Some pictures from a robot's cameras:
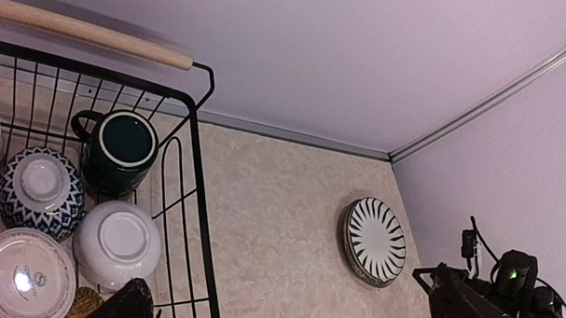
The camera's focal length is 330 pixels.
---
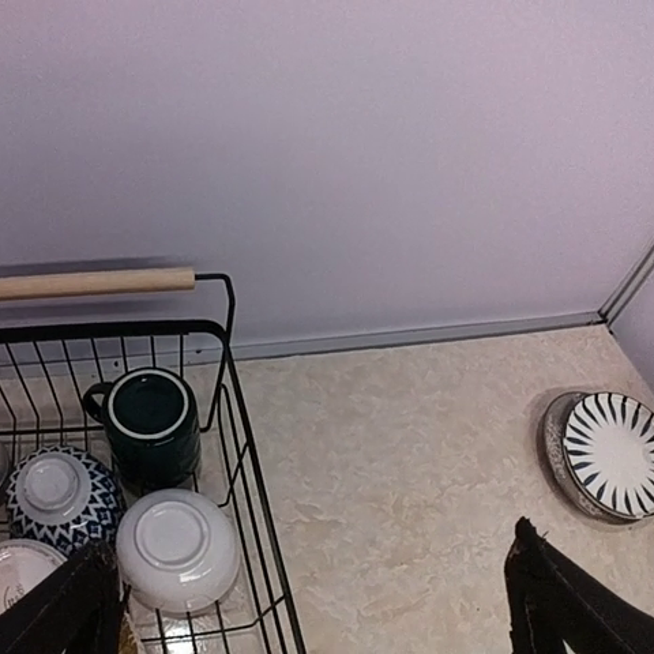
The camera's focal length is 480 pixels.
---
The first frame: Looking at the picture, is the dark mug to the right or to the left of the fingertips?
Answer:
left
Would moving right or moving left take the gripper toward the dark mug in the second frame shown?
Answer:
left
